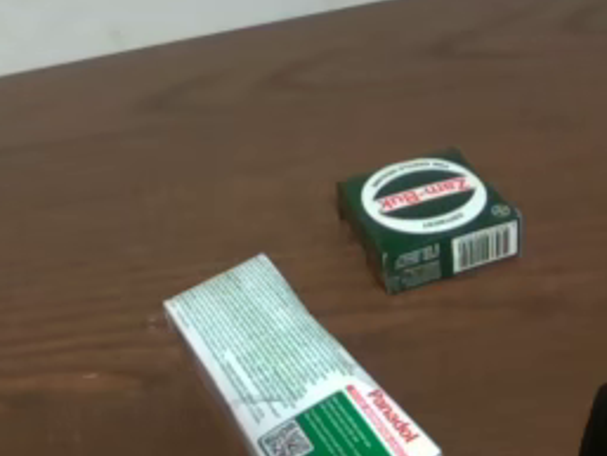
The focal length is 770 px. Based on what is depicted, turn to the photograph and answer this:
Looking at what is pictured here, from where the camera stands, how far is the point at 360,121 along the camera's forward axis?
1.539 ft

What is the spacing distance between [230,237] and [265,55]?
208 mm

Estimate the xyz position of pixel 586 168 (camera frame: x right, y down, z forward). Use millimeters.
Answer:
(140, -31, 405)

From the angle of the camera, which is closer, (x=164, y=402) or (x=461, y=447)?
(x=461, y=447)

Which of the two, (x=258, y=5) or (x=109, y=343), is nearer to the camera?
(x=109, y=343)

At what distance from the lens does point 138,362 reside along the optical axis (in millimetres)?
334

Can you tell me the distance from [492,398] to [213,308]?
0.11 meters

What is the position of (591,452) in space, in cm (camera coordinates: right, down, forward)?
(3.5, 2.7, 10.2)

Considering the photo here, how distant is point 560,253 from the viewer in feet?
1.18

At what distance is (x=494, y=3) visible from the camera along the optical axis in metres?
0.57

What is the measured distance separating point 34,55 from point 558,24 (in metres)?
0.39

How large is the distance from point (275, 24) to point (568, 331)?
0.36 meters

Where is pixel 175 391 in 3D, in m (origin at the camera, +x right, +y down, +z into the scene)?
(-0.053, 0.067, 0.319)

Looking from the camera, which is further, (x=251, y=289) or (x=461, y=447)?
(x=251, y=289)

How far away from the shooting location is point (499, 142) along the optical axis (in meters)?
0.43

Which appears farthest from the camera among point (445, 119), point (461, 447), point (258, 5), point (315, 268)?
point (258, 5)

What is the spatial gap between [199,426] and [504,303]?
0.449 ft

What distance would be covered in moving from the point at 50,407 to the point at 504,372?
18.3 centimetres

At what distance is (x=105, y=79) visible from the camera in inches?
22.09

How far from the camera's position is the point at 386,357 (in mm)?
322

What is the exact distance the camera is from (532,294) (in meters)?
0.34

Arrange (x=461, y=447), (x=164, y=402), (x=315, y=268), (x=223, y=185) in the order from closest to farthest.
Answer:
(x=461, y=447) → (x=164, y=402) → (x=315, y=268) → (x=223, y=185)

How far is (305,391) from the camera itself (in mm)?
274
